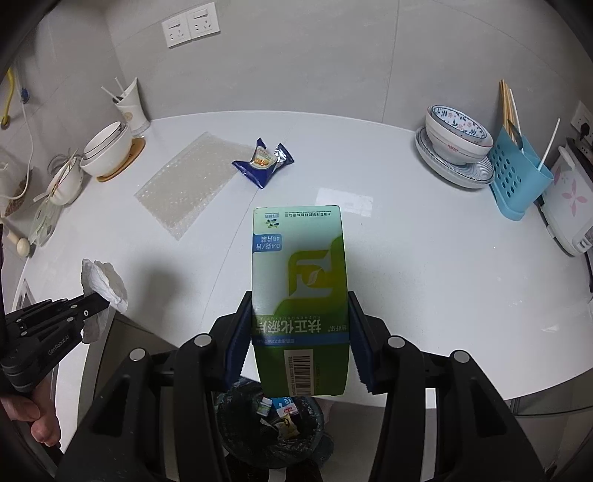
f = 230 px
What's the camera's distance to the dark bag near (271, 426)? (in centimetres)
55.8
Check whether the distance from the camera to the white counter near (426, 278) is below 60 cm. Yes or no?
yes
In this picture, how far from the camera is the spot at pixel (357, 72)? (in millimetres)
377
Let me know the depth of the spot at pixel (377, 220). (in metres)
0.326
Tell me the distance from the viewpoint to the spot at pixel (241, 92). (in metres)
0.480
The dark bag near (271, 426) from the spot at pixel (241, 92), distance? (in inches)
38.9
